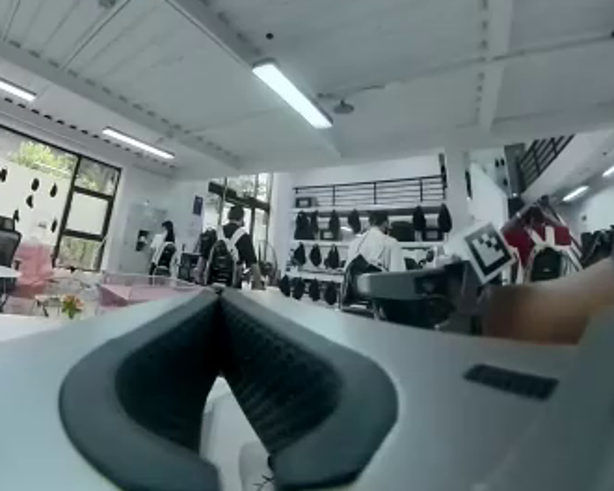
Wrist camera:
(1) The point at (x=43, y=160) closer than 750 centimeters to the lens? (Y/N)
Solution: Y
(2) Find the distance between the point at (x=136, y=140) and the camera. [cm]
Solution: 311.4 centimeters
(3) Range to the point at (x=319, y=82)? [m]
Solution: 2.500 meters
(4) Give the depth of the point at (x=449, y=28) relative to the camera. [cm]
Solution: 176.1 centimeters
